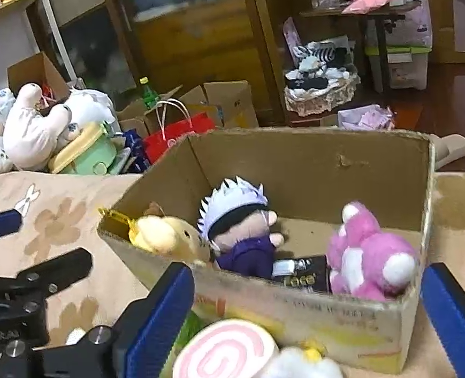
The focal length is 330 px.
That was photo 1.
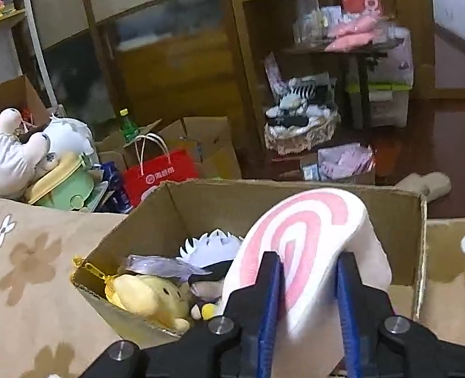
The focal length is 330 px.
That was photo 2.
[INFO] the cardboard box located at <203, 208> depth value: 324 mm
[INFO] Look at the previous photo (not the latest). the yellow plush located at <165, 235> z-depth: 240 mm
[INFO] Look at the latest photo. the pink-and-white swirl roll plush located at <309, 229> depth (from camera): 124 mm
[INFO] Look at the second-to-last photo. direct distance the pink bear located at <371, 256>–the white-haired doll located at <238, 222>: 141 mm
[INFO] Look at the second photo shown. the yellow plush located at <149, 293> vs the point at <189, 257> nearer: the yellow plush located at <149, 293>
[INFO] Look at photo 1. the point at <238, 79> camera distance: 1416 mm
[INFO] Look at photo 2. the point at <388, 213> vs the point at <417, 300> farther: the point at <388, 213>
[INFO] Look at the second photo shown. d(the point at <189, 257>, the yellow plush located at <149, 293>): 95 mm
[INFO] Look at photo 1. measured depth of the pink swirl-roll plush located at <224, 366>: 198 mm
